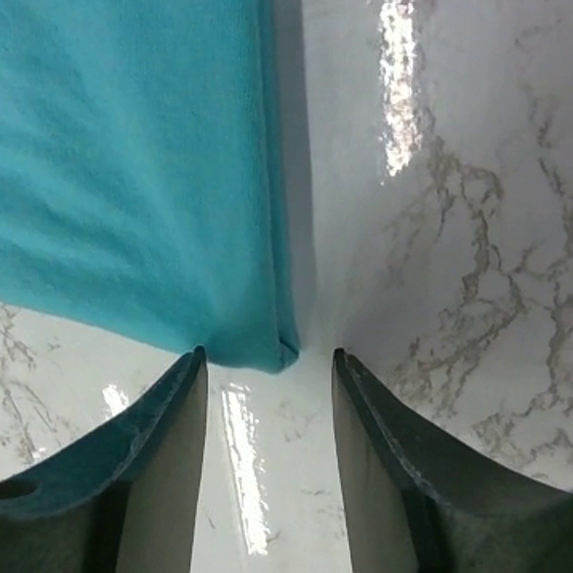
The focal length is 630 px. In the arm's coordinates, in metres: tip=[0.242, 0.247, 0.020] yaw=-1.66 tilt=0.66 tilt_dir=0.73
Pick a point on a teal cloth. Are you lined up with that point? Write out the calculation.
Teal cloth: at (21, 111)
Spot straight below the gripper: (285, 352)
Offset right in the image ≈ -0.077 m
Offset up in the image ≈ 0.053 m
Image right, in the arm's axes = (cos(yaw), sin(yaw)) = (cos(-1.66), sin(-1.66)) = (-0.089, -0.996)
Image up, in the arm's axes = (-sin(yaw), cos(yaw)) = (0.996, -0.089)
Move = offset right × image right + offset up × image up = -0.077 × (-0.089, -0.996) + 0.053 × (0.996, -0.089) = (0.060, 0.072) m
Goal = tip + move = (0.242, 0.247) + (0.060, 0.072) = (0.302, 0.319) m
Distance to move = √(0.060² + 0.072²) = 0.094 m
Lined up (within 0.02 m)? 0.094 ≥ 0.02, so no
